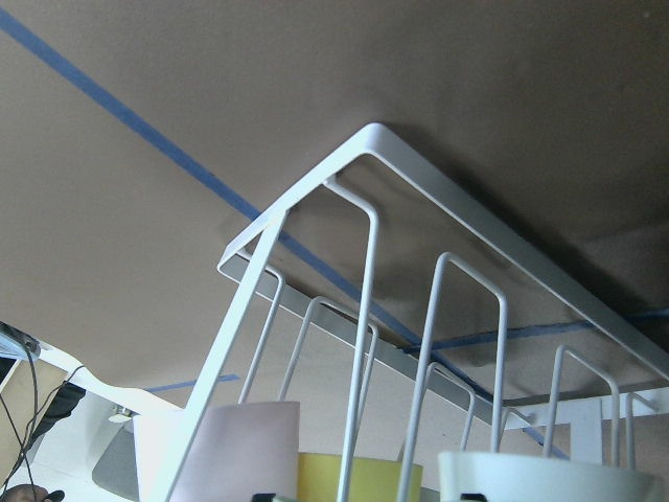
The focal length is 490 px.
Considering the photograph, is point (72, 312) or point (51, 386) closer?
point (72, 312)

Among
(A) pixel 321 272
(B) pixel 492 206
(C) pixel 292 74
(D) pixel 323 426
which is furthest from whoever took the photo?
(D) pixel 323 426

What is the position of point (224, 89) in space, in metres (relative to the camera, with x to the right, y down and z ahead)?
(-0.040, -0.060, 0.176)

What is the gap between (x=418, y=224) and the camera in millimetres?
210

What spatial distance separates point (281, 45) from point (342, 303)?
159 mm

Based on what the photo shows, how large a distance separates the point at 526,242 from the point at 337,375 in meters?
0.22

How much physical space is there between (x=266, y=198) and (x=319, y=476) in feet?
0.43

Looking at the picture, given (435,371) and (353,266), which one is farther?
(435,371)

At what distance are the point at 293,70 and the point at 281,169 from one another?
1.94 inches

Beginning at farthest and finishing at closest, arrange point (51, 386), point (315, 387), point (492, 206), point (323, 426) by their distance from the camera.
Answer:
point (51, 386) → point (323, 426) → point (315, 387) → point (492, 206)

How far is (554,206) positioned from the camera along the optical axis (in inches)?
7.12

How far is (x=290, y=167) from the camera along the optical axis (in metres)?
0.20

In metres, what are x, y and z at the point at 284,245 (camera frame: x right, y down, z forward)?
(-0.026, -0.004, 0.248)

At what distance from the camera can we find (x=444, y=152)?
0.17m

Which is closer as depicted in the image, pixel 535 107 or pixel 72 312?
pixel 535 107

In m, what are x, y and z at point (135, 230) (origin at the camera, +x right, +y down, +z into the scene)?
(-0.112, -0.013, 0.274)

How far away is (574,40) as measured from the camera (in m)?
0.13

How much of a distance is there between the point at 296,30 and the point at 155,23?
49mm

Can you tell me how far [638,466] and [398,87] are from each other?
1.219ft

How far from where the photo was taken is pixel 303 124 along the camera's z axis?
18.0 cm

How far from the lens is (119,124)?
0.675 feet

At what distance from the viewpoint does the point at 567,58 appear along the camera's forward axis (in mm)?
136

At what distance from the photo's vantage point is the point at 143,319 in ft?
1.25
